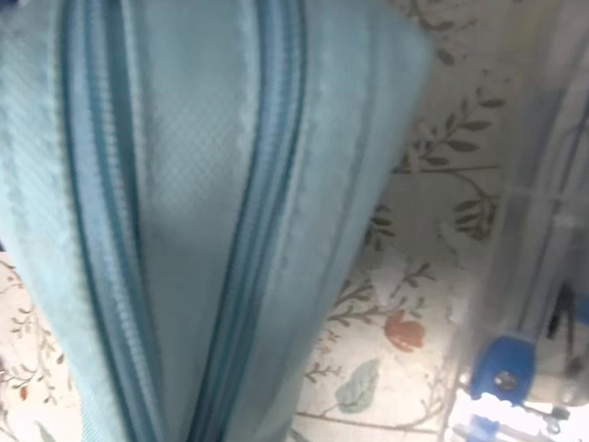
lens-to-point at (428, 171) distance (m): 0.153
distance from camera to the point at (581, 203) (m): 0.135
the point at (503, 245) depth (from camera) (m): 0.142
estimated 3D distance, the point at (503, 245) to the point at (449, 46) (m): 0.057
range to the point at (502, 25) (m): 0.144
